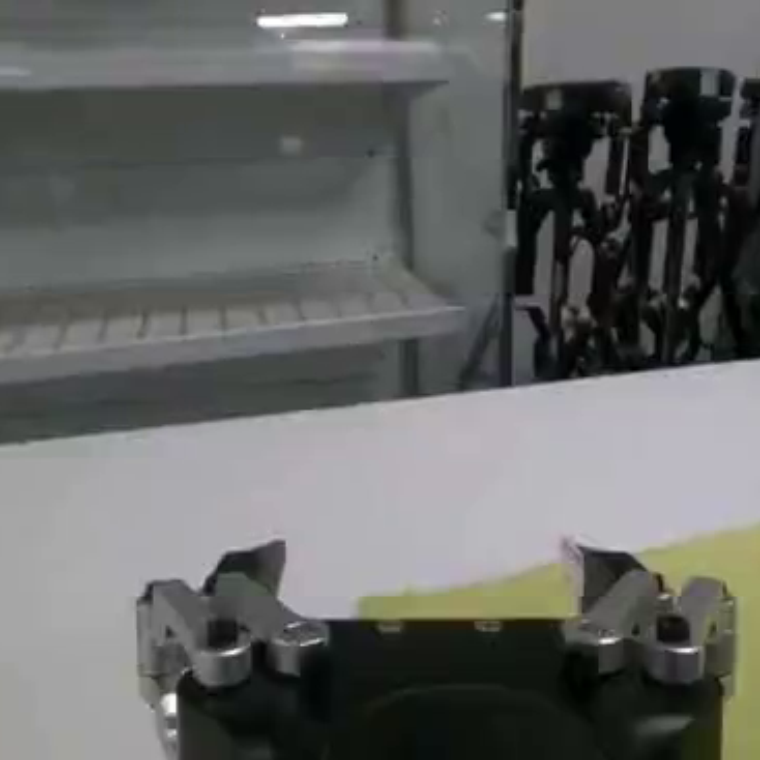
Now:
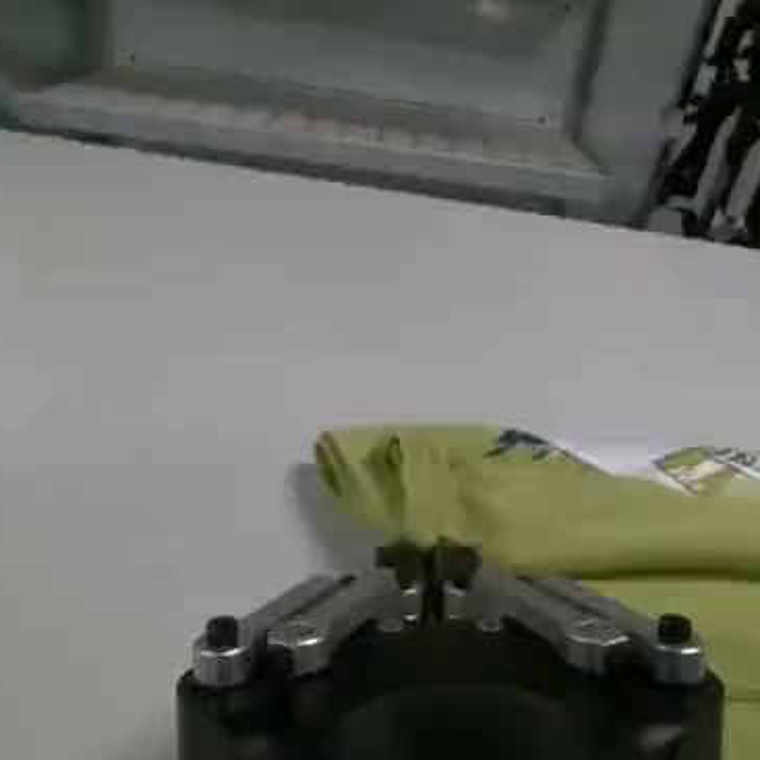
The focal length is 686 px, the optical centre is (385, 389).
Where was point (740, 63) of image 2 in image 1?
[539, 173]
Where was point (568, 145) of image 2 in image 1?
[407, 276]
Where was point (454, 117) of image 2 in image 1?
[289, 275]
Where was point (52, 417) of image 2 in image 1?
out of view
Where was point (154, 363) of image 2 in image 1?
out of view
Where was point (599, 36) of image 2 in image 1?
[405, 172]
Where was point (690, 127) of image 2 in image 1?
[511, 235]
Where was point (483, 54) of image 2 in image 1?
[301, 211]
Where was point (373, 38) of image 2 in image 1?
[188, 219]
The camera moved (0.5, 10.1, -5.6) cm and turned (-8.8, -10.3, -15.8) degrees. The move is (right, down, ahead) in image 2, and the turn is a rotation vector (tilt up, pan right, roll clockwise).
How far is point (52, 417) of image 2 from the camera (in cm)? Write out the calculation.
Same point in image 1: out of view, so can't triangulate
Depth ≈ 28.0 cm
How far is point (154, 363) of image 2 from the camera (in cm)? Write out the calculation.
Same point in image 1: out of view, so can't triangulate
Depth ≈ 32.4 cm
